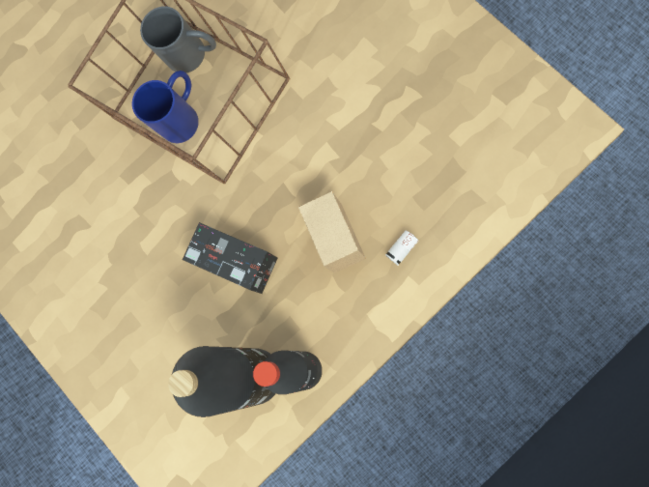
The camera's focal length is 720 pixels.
Input: Find the difference in distance from the camera, the battery at column 402, row 247 versus the bottle at column 217, row 380. I need it in mm.
Output: 223 mm
Input: Find the difference in distance from the camera, the point at column 622, row 250 versus the mug at column 158, row 104. I need it in mm.
Output: 727 mm
Input: Find the difference in distance from the camera, the point at column 497, row 415 versus the point at column 243, row 334. I need it in mm.
Output: 771 mm
Input: Measure the point at column 360, row 206 to the box at column 230, row 258, straight line. I need it in mm.
Output: 222 mm
Input: Let me know the depth of the box at column 230, row 258. I need it in mm.
Output: 1093 mm
Input: Is the point at column 183, row 418 at less than 2000 mm from the camera? (yes/no)
Output: Yes
Input: Estimate the distance between the camera and the point at column 360, row 206. I need it in mm.
Output: 1142 mm
Input: Tell me how far into the scene the point at column 203, row 56 sits, measured from the camera. I need it in mm.
Output: 1228 mm
